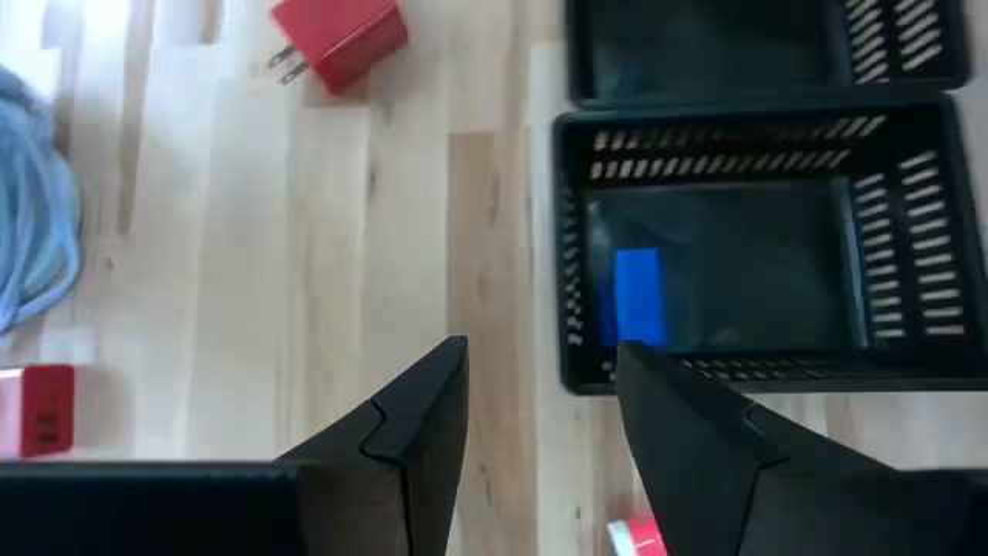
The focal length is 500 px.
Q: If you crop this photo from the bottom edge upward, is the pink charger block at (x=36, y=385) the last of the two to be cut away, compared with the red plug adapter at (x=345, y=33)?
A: no
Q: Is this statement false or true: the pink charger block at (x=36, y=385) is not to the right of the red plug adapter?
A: true
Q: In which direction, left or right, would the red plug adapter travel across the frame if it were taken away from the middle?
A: left
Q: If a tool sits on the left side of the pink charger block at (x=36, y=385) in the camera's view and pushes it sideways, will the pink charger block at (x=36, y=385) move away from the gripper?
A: no
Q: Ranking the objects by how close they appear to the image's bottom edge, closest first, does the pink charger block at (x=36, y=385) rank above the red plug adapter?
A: yes
